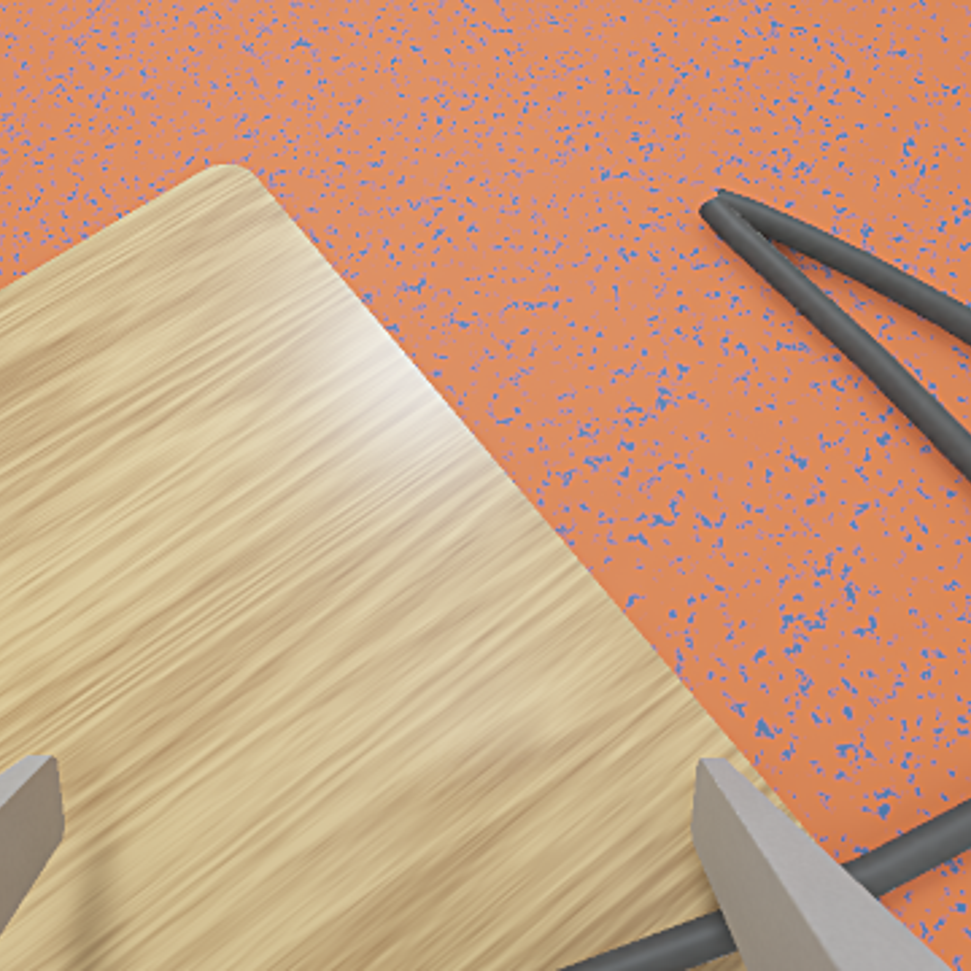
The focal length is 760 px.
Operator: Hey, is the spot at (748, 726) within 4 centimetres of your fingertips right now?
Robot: No.
